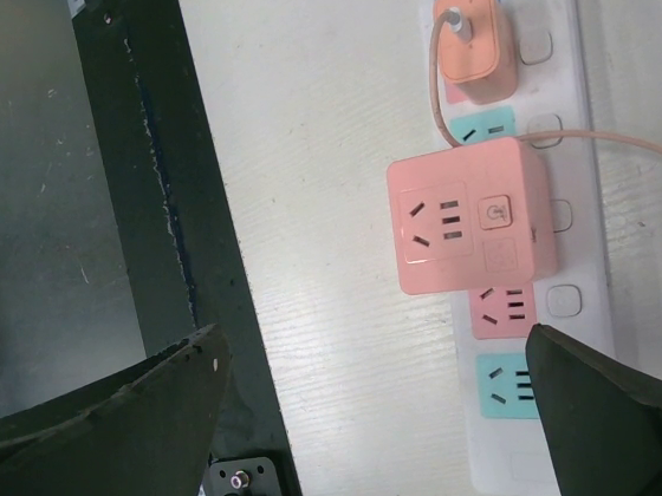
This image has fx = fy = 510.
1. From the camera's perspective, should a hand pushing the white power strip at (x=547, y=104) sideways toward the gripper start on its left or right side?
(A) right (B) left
(A)
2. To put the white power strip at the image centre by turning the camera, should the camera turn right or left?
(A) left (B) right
(B)
